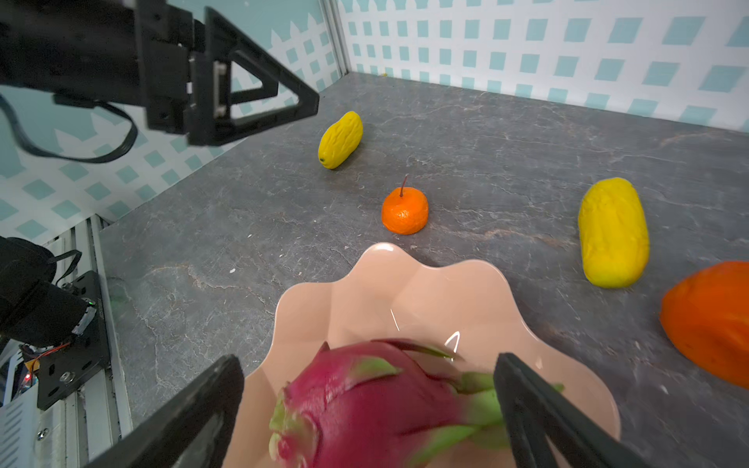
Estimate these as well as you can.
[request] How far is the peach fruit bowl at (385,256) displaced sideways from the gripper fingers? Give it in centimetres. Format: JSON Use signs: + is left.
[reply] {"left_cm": -2.0}
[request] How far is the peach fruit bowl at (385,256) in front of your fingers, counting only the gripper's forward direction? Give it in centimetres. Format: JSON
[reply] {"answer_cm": 15.3}
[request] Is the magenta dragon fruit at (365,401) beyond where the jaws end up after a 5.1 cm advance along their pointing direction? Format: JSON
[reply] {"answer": false}
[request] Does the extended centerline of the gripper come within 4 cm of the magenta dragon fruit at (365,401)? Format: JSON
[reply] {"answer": false}
